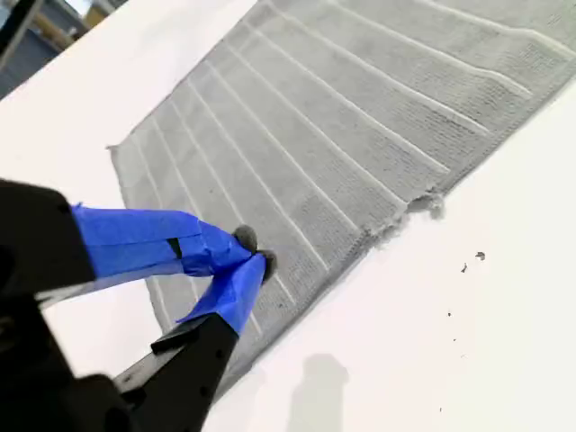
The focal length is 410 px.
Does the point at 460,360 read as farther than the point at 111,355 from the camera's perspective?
No

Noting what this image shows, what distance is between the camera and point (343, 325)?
18.7 cm

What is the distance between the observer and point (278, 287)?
0.21 m

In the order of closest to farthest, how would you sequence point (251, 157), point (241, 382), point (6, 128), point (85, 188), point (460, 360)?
point (460, 360)
point (241, 382)
point (251, 157)
point (85, 188)
point (6, 128)

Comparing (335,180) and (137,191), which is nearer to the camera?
(335,180)

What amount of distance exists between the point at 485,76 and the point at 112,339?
264 millimetres

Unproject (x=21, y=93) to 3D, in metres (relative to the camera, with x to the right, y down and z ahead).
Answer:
(-0.417, -0.189, 0.628)

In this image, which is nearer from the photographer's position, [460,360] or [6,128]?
[460,360]

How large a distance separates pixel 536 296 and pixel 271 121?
19.0 cm

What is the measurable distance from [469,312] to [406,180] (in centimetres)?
7.0

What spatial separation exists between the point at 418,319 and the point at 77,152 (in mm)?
395

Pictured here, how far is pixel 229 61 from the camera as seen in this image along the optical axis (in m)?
0.34

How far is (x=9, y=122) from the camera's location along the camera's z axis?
595mm

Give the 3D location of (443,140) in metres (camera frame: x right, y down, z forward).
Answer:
(0.074, -0.036, 0.198)

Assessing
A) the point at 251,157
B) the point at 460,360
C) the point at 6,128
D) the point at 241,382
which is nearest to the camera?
the point at 460,360

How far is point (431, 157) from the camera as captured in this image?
19.8 cm

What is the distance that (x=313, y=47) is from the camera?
0.29m

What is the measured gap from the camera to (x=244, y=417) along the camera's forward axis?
19.5 centimetres

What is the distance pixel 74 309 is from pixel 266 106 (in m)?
0.20

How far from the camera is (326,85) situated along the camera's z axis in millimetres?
263

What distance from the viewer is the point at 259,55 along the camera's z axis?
0.32 m

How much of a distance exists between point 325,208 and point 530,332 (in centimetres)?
10.8

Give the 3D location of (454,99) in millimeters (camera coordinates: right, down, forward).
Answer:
(81, -58, 205)
